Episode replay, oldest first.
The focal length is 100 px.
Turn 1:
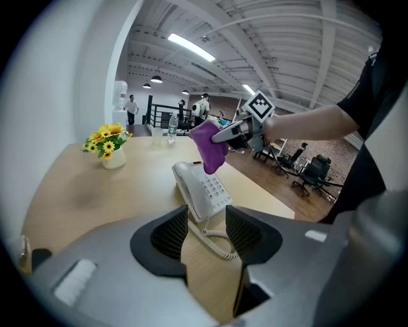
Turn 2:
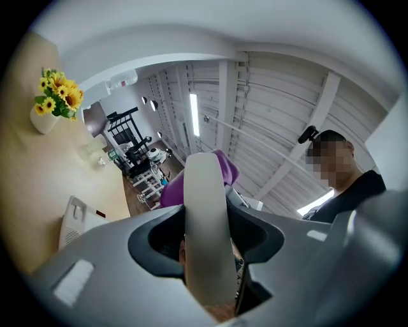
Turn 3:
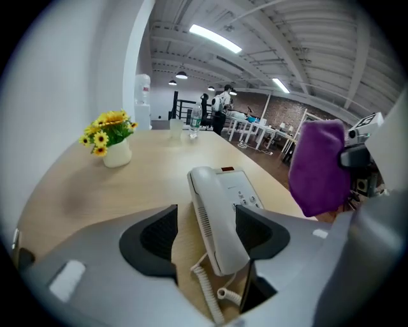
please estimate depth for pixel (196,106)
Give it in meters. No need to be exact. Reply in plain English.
0.52 meters from the camera.

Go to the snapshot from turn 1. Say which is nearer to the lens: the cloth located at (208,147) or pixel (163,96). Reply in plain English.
Closer: the cloth located at (208,147)

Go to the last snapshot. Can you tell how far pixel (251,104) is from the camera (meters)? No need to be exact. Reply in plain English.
I'd estimate 4.63 meters.

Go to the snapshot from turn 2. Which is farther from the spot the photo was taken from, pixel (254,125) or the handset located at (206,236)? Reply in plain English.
pixel (254,125)

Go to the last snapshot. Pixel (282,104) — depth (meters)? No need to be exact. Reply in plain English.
Somewhere near 3.45 meters.

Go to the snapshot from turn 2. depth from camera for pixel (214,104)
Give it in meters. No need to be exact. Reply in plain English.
It's about 2.55 meters away.

